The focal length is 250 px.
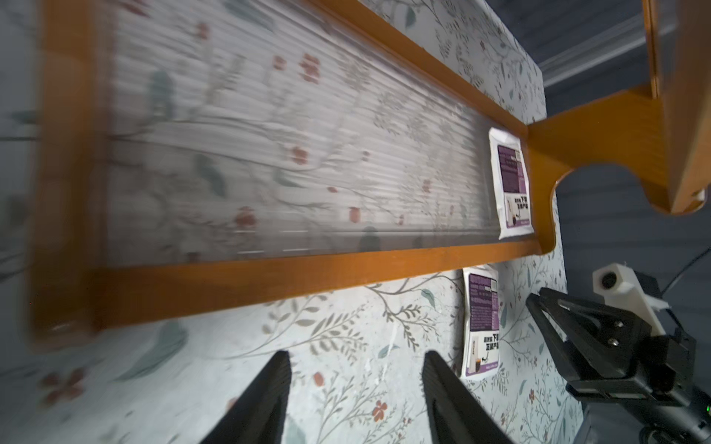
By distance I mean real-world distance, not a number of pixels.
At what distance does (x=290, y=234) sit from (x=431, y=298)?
0.495 ft

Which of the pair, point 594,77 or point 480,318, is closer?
point 480,318

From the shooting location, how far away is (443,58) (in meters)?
0.290

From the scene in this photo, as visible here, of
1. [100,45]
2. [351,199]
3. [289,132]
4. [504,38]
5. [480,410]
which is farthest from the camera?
[504,38]

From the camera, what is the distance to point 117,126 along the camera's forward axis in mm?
108

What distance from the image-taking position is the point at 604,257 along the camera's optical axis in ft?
1.735

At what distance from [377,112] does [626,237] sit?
62.1 cm

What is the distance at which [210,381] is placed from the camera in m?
0.121

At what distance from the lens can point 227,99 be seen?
0.448 ft

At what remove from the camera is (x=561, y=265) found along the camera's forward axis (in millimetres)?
512

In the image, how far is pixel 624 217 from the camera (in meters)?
0.508

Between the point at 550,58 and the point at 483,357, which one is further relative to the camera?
the point at 550,58

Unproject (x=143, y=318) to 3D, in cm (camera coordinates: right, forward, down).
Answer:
(-7.6, 8.9, 3.2)

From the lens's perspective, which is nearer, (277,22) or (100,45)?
(100,45)

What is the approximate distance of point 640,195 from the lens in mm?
493

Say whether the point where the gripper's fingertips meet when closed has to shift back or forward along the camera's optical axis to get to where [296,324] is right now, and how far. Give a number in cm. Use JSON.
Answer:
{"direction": "forward", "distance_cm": 5.5}

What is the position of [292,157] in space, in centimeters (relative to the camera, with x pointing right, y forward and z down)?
(-3.9, 15.8, -3.8)

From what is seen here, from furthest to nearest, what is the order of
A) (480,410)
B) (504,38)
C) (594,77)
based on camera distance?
(594,77) → (504,38) → (480,410)

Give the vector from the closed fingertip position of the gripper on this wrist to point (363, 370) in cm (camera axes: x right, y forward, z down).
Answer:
(0.6, 8.3, 4.9)

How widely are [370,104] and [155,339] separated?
19.5 centimetres

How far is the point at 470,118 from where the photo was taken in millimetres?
307

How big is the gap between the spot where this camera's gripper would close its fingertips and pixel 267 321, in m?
0.067

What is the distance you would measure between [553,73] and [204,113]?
0.777m

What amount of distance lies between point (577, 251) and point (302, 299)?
67.4 cm

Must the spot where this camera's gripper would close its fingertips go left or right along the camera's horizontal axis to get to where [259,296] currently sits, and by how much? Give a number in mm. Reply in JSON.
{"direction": "left", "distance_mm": 44}

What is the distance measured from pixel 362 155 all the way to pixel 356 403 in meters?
0.168

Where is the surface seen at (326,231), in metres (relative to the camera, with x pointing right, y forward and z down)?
(-0.019, 0.168, 0.006)
